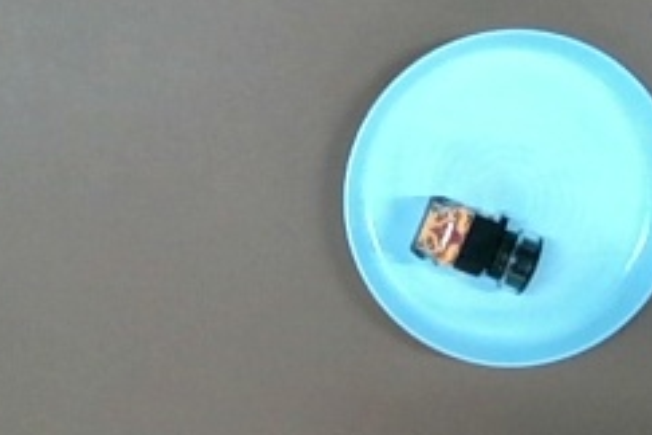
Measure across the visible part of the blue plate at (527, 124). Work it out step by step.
Real size: about 18.5 cm
Edges: (513, 30), (513, 366)
Size in the image = 366 - 30 = 336 px
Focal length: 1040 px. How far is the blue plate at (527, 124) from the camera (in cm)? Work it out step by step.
Depth = focal length * real size / size in the image = 1040 * 18.5 / 336 = 57.3 cm
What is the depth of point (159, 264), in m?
0.599
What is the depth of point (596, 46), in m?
0.579
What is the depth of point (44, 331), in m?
0.605
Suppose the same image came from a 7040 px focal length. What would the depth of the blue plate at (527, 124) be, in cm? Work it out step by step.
Depth = focal length * real size / size in the image = 7040 * 18.5 / 336 = 387.6 cm
